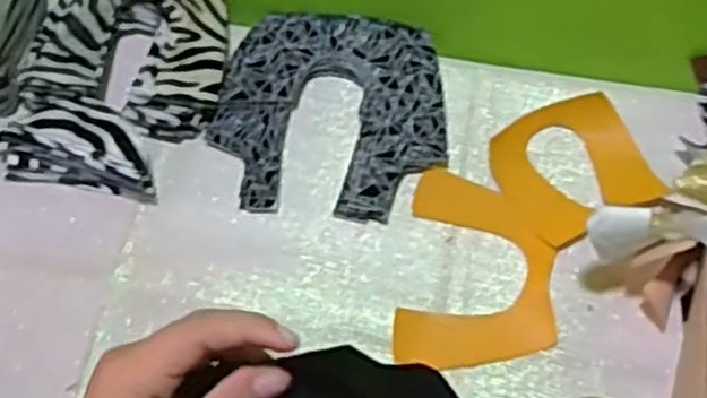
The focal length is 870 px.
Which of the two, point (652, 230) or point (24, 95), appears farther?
point (24, 95)

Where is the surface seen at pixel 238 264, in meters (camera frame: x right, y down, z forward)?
(-0.092, 0.052, 0.696)

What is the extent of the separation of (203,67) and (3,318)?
0.26 m

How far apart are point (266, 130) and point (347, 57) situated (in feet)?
0.32

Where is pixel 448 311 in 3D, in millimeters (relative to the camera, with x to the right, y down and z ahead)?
(74, 88, 679)

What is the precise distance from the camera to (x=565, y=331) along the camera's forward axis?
0.67 m

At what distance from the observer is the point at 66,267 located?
697mm

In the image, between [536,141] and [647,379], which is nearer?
[647,379]

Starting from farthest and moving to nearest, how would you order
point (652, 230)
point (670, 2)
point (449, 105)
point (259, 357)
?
point (449, 105), point (670, 2), point (652, 230), point (259, 357)

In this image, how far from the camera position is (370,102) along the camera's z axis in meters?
0.75

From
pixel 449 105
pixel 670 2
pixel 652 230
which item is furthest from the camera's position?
pixel 449 105

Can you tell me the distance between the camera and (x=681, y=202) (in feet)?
2.29

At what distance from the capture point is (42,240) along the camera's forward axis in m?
0.70

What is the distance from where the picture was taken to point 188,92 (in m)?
0.73

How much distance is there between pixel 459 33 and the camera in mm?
784

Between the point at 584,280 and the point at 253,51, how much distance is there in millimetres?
342

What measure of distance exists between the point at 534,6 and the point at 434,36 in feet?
0.31

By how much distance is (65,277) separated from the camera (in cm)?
69.3

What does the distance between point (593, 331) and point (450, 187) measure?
163mm

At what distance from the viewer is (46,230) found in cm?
70.8

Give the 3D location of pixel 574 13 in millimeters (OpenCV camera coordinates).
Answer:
(185, -156, 734)

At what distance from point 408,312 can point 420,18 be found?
273 mm
